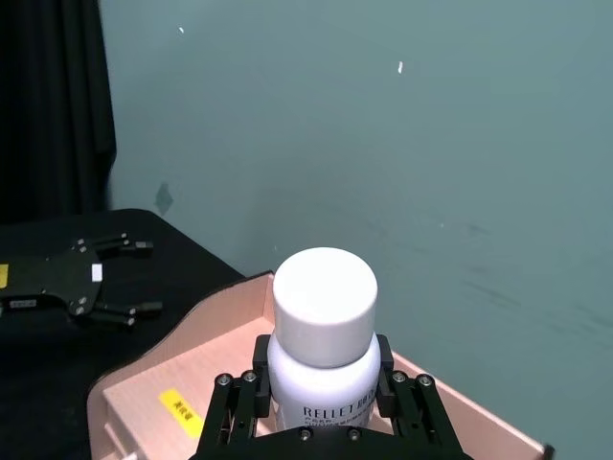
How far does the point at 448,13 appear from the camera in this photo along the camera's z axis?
1.202 ft

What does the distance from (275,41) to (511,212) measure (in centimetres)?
37.6

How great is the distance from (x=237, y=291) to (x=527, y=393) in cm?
31.5

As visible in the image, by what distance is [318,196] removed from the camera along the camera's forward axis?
1.714ft

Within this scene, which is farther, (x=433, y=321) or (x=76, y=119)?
(x=76, y=119)

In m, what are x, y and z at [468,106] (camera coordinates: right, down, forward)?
(0.163, -0.122, 0.371)

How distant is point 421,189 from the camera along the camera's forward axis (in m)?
0.42

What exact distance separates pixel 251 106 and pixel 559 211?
1.407 ft

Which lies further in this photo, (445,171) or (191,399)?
(445,171)

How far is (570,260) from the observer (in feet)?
1.11

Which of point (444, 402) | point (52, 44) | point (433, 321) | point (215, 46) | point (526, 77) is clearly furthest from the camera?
point (52, 44)

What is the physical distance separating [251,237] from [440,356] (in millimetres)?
346

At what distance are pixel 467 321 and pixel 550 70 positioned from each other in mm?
257

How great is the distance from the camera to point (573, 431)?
363 millimetres

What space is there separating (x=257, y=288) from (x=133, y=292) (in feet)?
0.87

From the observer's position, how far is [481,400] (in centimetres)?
41.9

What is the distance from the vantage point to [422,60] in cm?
39.2

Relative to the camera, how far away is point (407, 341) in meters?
0.47

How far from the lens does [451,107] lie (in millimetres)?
382

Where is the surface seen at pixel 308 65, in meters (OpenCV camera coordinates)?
(0.007, -0.215, 0.490)

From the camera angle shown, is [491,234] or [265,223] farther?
[265,223]

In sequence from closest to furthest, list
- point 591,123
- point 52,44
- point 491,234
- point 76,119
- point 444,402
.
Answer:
point 444,402 → point 591,123 → point 491,234 → point 52,44 → point 76,119

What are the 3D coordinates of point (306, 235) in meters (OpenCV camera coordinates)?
(0.003, 0.007, 0.553)
